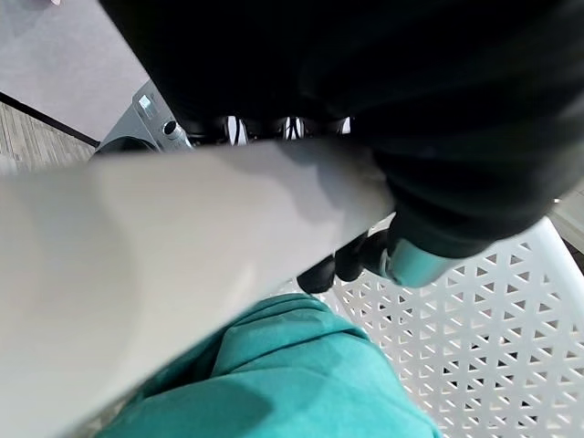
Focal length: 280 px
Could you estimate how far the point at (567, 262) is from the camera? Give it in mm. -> 159 mm
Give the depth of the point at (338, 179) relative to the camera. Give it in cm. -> 8.1 cm
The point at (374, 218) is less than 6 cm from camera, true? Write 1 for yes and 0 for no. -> 0
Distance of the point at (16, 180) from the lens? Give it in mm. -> 45 mm
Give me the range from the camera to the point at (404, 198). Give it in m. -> 0.082 m
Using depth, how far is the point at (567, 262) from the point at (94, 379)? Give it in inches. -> 8.5 in
